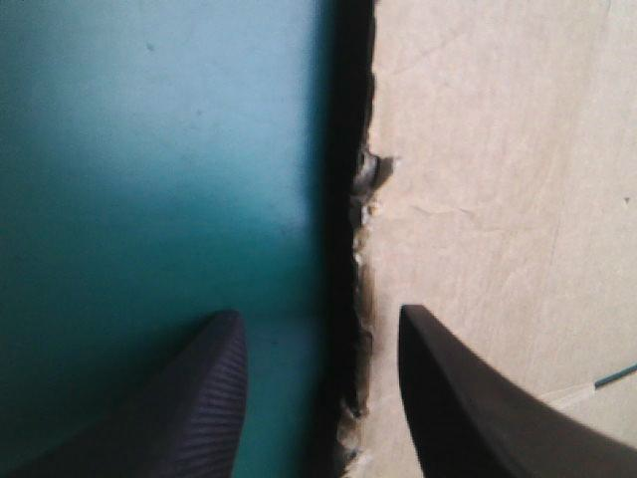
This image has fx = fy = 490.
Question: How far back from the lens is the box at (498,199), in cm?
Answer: around 15.3 centimetres

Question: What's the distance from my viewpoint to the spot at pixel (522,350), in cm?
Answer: around 18.4 centimetres

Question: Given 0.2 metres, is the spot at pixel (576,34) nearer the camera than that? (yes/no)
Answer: yes

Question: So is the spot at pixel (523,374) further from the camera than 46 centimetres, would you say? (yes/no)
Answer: no

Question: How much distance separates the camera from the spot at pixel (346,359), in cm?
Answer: around 13.9 centimetres

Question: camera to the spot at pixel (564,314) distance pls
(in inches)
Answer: around 7.6 inches

